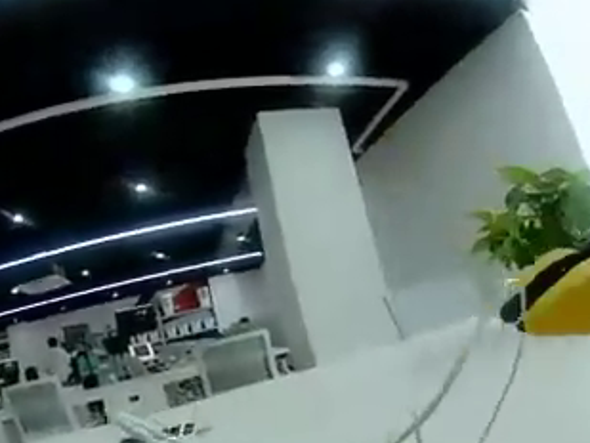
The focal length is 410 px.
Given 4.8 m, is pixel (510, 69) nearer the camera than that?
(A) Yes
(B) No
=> A
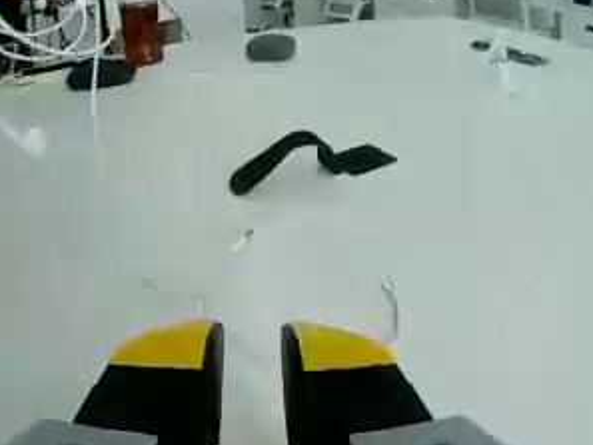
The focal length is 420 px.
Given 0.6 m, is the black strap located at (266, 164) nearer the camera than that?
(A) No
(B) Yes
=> B
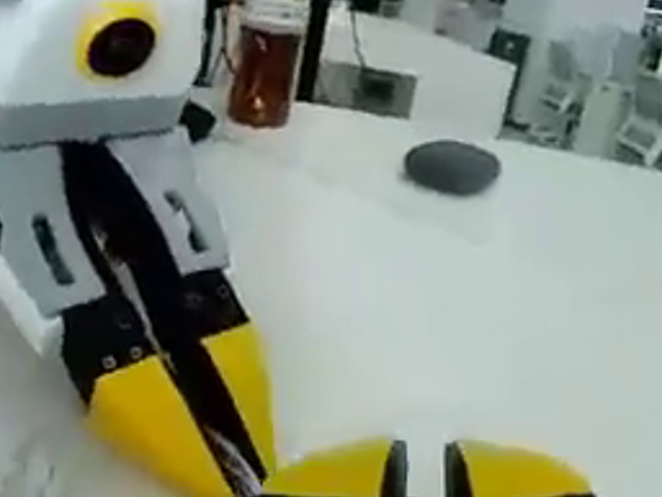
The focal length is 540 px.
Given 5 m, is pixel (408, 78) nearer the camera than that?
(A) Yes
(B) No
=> A
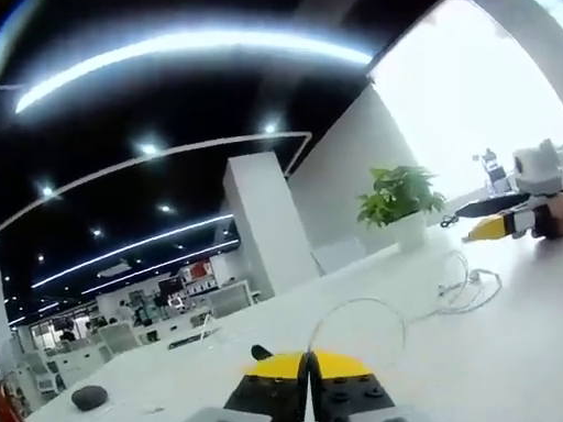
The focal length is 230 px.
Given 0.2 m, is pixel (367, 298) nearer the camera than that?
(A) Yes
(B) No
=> B
